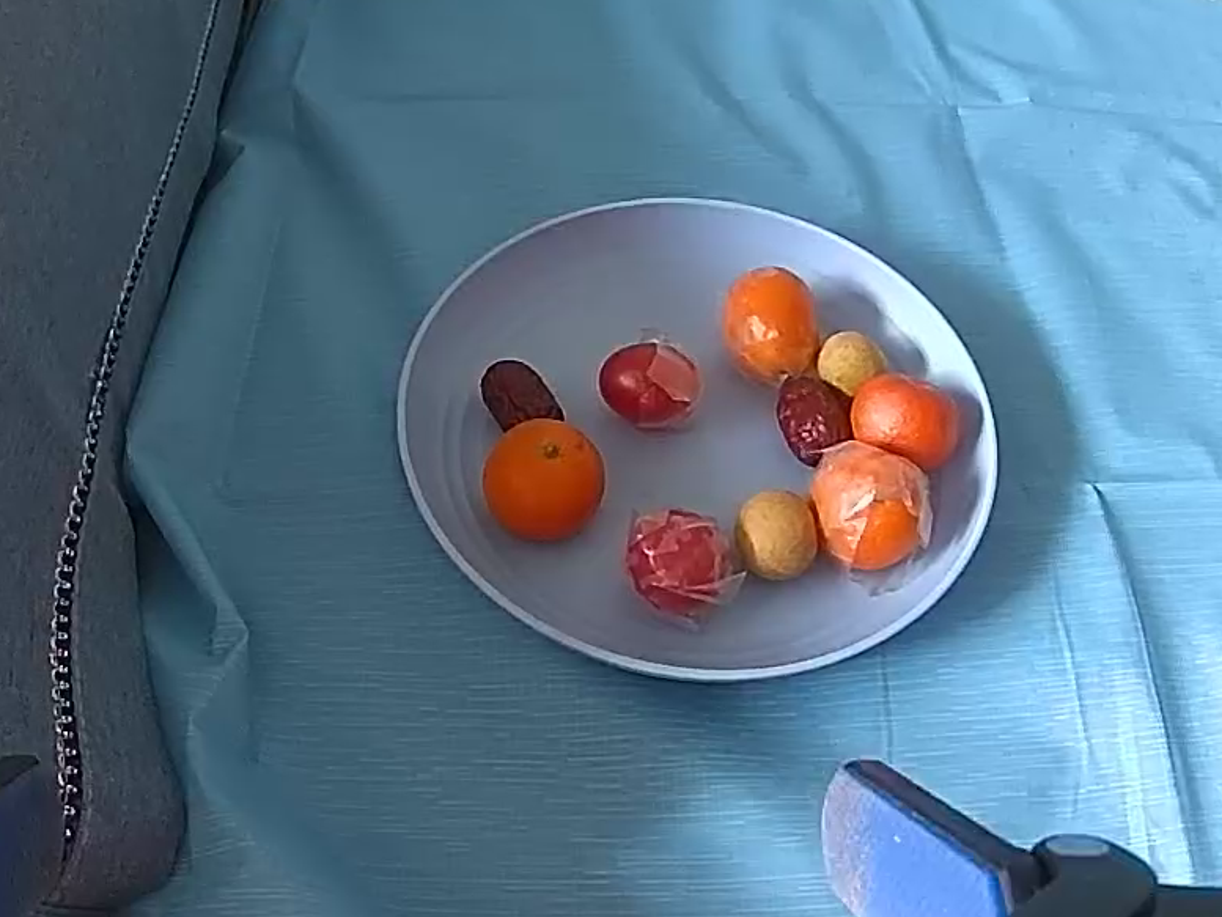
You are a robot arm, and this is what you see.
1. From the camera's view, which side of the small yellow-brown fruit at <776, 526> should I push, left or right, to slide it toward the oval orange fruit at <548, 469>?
right
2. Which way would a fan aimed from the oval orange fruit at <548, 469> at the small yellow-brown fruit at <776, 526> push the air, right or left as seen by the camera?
right
